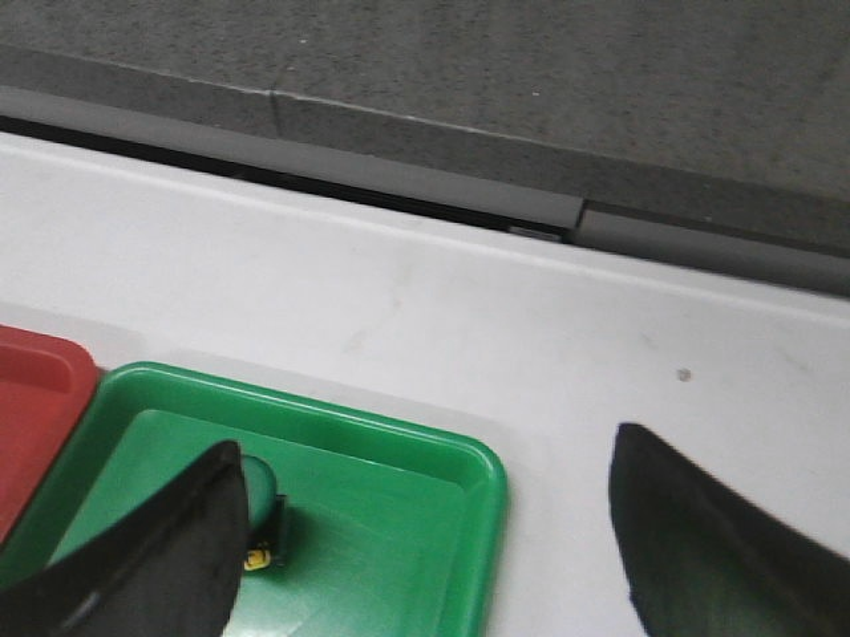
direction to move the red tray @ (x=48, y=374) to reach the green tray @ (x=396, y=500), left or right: right
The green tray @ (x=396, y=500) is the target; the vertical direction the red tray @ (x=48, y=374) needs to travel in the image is down.
